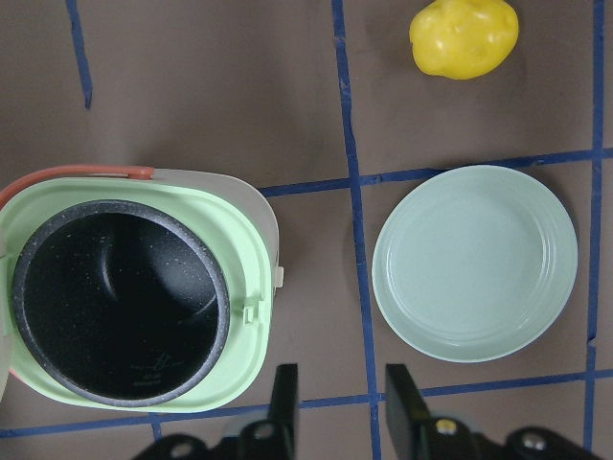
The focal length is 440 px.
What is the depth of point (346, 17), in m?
0.408
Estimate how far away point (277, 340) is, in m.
0.476
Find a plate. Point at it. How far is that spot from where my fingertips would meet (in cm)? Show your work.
Where the fingertips would meet: at (342, 393), depth ≈ 16.0 cm
Plate: at (475, 261), depth ≈ 44.9 cm
Ahead = object depth - fingertip depth = 44.9 - 16.0 = 28.9 cm
Right of the fingertips ≈ 15.5 cm
Down from the fingertips ≈ -2.5 cm
Total distance = √(ahead² + right² + down²) = √(28.9² + 15.5² + (-2.5)²) = 32.9 cm
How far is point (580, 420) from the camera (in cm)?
49.6
